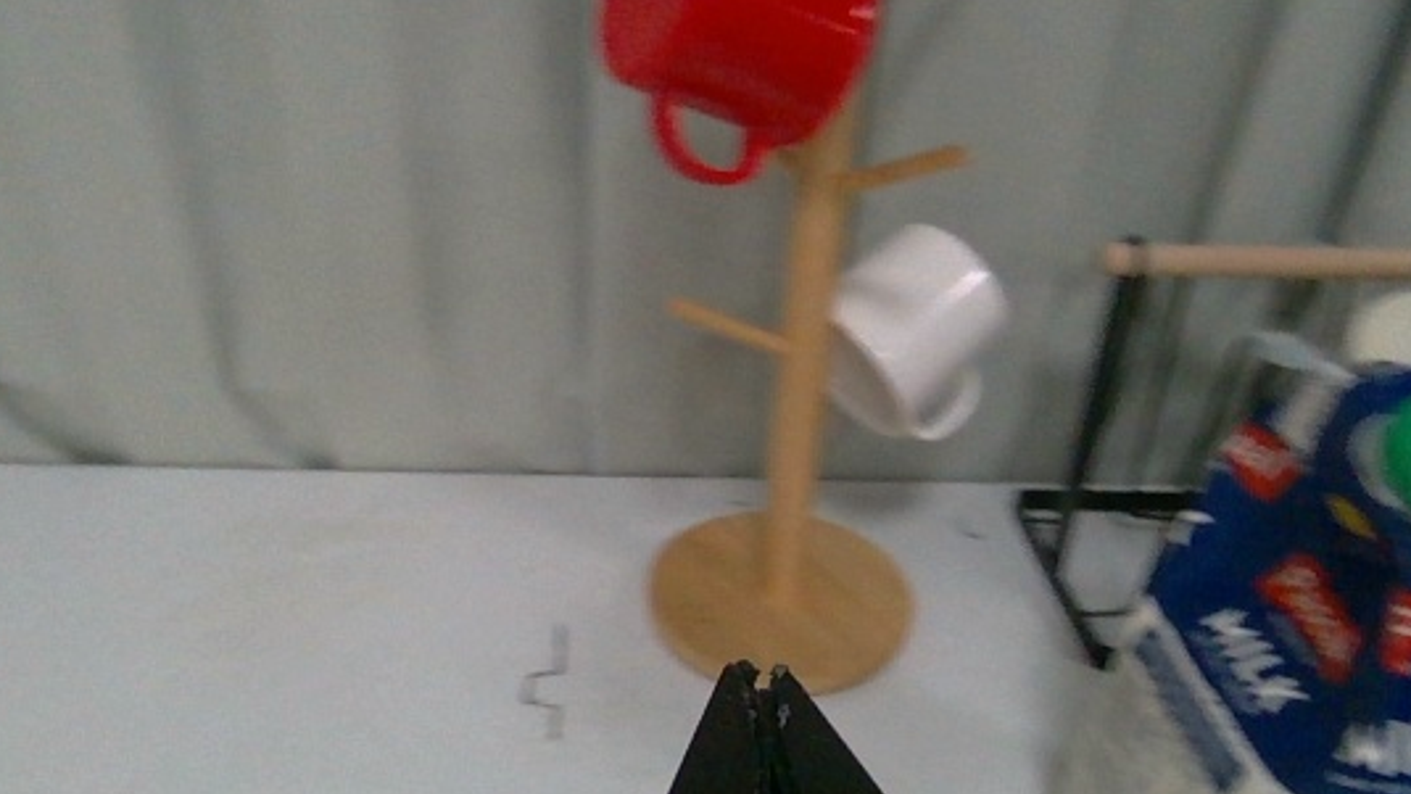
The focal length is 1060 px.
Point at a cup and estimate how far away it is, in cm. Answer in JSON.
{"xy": [737, 11], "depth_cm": 32.0}
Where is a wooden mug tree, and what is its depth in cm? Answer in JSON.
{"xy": [774, 586], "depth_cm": 48.5}
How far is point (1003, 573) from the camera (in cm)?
52.8
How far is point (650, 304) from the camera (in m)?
0.51
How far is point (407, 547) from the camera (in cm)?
54.1
